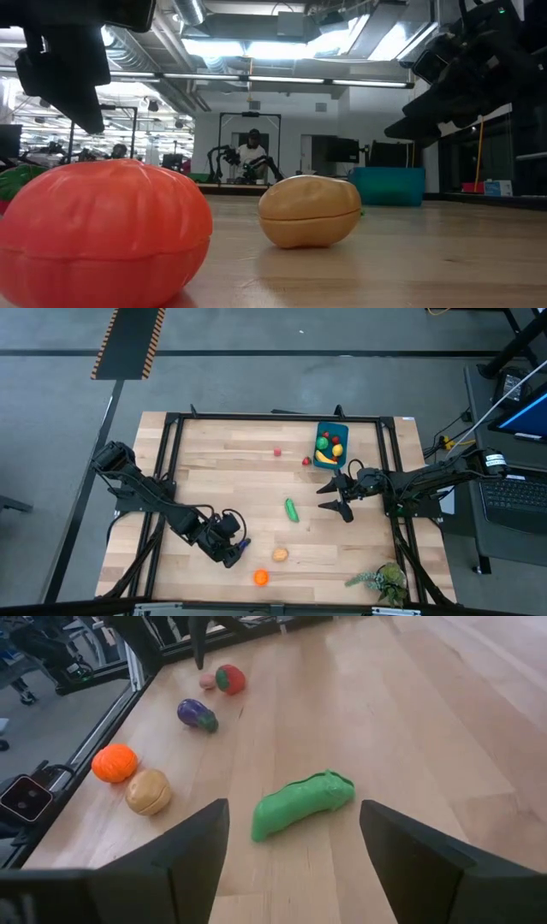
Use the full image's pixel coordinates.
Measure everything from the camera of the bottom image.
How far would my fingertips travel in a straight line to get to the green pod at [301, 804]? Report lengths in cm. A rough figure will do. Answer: 12
